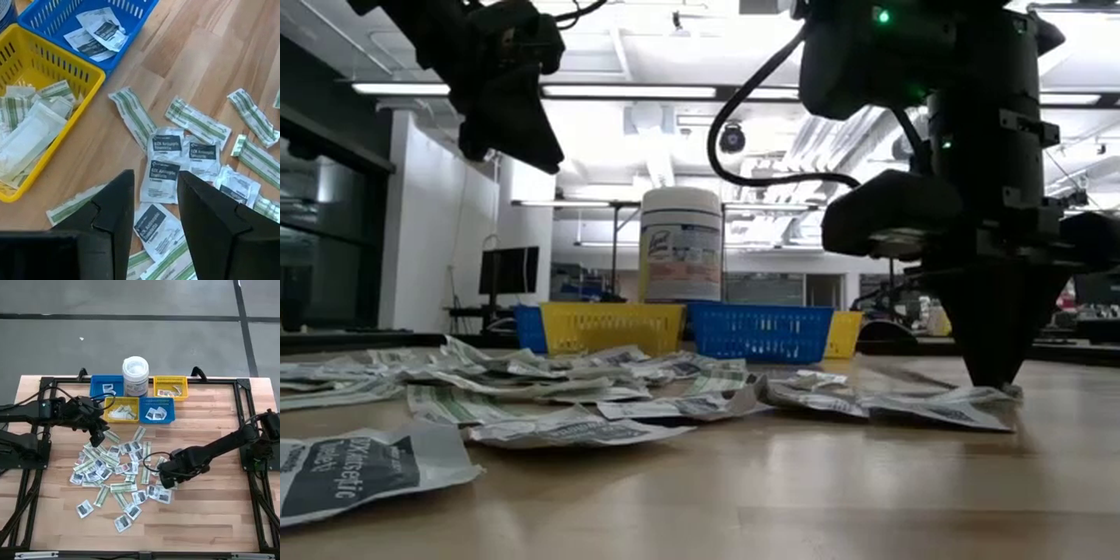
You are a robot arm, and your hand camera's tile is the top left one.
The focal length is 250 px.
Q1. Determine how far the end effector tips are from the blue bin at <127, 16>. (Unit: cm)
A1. Roughly 31.6 cm

